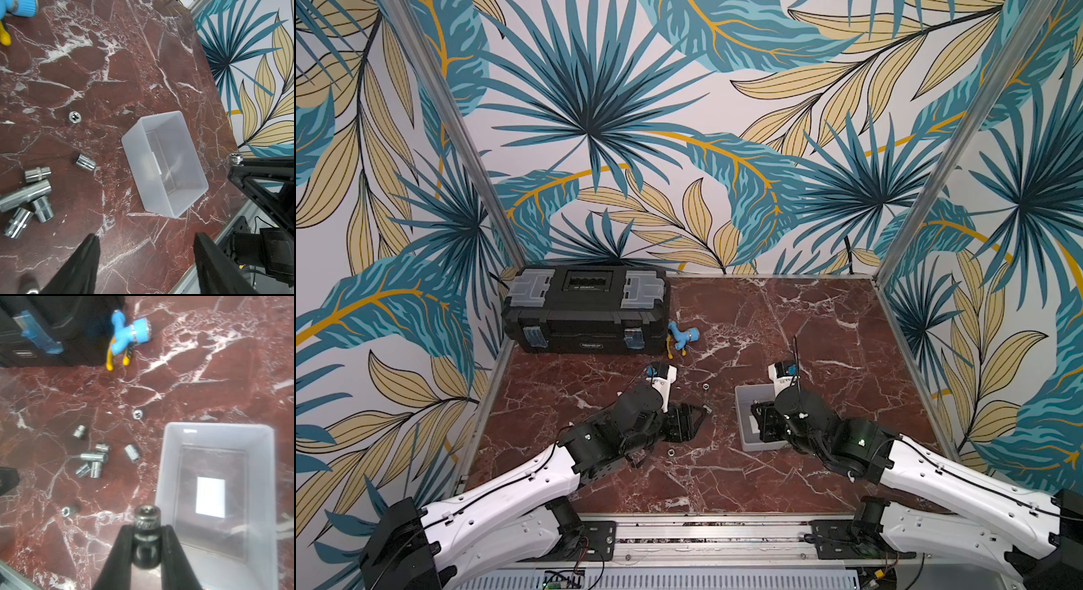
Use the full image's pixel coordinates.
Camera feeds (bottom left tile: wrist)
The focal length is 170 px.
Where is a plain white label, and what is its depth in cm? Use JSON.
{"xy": [211, 495], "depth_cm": 23.2}
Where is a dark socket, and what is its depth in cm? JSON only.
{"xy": [144, 515], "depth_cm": 8.5}
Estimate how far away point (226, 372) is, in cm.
27.6
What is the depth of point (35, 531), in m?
0.314
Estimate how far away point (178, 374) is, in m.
0.306
